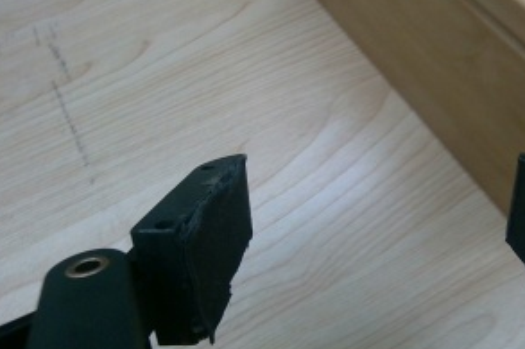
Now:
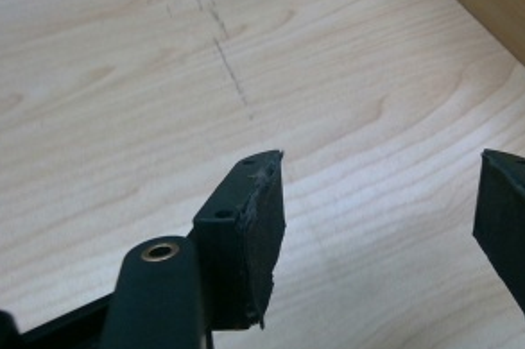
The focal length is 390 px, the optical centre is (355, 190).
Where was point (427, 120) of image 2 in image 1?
[290, 168]
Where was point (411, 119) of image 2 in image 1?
[272, 167]
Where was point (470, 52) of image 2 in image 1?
[342, 80]
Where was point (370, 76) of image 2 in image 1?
[230, 117]
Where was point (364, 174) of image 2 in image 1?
hidden
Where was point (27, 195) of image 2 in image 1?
out of view
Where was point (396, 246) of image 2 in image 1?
[248, 324]
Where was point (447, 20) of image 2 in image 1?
[319, 42]
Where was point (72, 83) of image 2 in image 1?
out of view
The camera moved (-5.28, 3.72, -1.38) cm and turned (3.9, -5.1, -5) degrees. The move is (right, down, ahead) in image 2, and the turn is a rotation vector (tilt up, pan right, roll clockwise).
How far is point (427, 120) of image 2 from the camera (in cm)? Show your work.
Match in image 1: (290, 168)
Lens distortion: small
Without the rotation = (290, 168) rotated by (-3.9, 5.1, 5) degrees = (326, 191)
Parallax in x = 326 - 427 = -101 px
Pixels from centre = 326 - 355 = -29 px
Depth = (focal length · move right - pixels from centre · move ahead) / parallax = (390 · (-5.28) - (-29) · (-1.38)) / (-101) = (-2059.2 - 40.02) / (-101) = -2099.22 / (-101) = 20.8 cm
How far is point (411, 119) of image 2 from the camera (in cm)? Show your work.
Match in image 1: (272, 167)
Lens distortion: small
Without the rotation = (272, 167) rotated by (-3.9, 5.1, 5) degrees = (309, 188)
Parallax in x = 309 - 411 = -102 px
Pixels from centre = 309 - 355 = -46 px
Depth = (focal length · move right - pixels from centre · move ahead) / parallax = (390 · (-5.28) - (-46) · (-1.38)) / (-102) = (-2059.2 - 63.48) / (-102) = -2122.68 / (-102) = 20.8 cm
